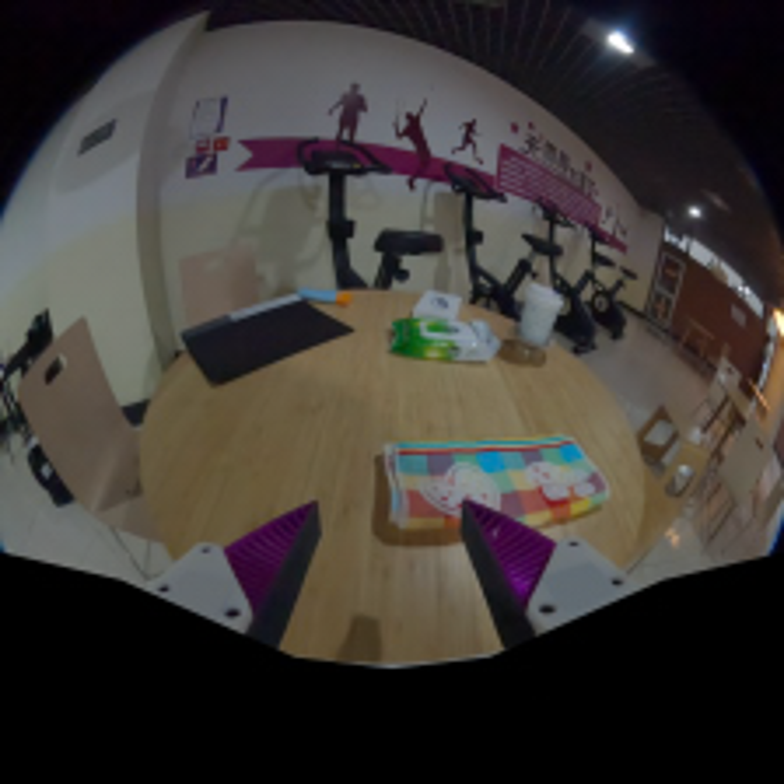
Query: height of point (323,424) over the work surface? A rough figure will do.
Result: 0.00 m
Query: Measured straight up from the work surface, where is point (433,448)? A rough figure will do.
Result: 0.02 m
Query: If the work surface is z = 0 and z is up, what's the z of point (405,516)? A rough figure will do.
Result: 0.03 m
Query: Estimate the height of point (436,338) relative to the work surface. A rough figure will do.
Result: 0.04 m
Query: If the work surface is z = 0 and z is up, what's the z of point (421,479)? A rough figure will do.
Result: 0.02 m
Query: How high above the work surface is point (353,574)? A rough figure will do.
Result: 0.00 m
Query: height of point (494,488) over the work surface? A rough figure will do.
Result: 0.02 m
